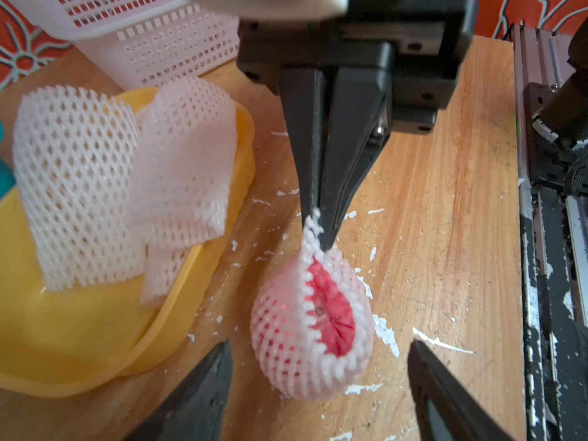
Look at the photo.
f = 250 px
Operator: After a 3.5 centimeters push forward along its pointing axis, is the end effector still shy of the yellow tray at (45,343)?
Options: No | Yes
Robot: Yes
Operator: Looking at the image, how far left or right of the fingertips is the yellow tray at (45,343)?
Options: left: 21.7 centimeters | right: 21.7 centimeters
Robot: left: 21.7 centimeters
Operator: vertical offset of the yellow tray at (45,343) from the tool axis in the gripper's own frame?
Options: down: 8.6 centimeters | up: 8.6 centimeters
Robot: down: 8.6 centimeters
